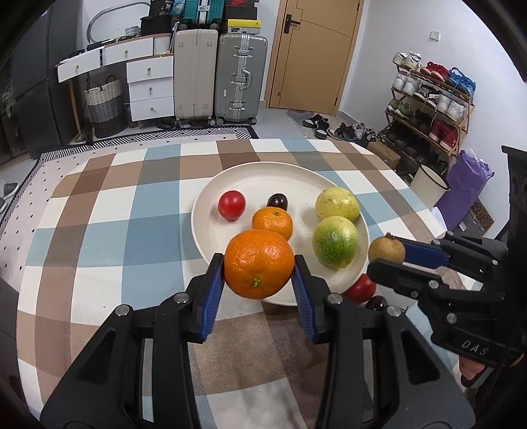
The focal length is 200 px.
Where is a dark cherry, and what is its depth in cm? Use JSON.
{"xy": [277, 201], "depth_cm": 22.8}
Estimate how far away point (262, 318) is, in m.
0.159
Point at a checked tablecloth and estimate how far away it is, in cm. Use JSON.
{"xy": [98, 231], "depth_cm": 19.2}
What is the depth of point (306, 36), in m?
1.517
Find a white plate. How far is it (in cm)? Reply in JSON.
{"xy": [210, 231], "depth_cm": 21.2}
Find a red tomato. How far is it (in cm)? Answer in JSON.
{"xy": [231, 205], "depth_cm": 21.1}
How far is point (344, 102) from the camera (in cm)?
225.0
